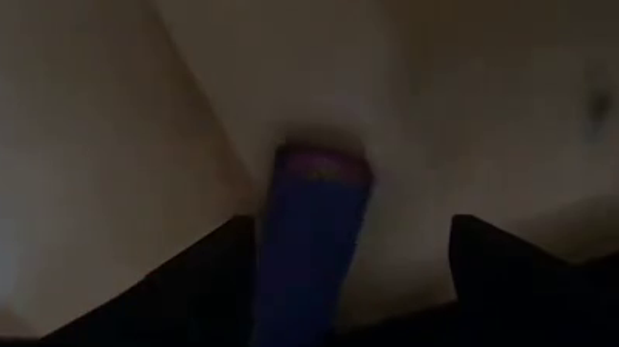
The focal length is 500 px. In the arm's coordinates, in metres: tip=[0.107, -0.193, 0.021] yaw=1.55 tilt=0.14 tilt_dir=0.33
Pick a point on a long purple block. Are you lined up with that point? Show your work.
Long purple block: pixel (314, 244)
Where the gripper would land: (347, 179)
Offset right in the picture ≈ -0.010 m
Offset up in the picture ≈ -0.019 m
Picture right, in the arm's axes = (cos(yaw), sin(yaw)) = (cos(1.55), sin(1.55)) = (0.021, 1.000)
Picture up, in the arm's axes = (-sin(yaw), cos(yaw)) = (-1.000, 0.021)
Move = offset right * picture right + offset up * picture up = -0.010 * (0.021, 1.000) + (-0.019) * (-1.000, 0.021) = (0.019, -0.010) m
New position = tip + move = (0.107, -0.193) + (0.019, -0.010) = (0.126, -0.203) m
Distance to move = sqrt(0.019^2 + (-0.010)^2) = 0.021 m
Lined up (within 0.02 m)? 0.021 >= 0.02, so no
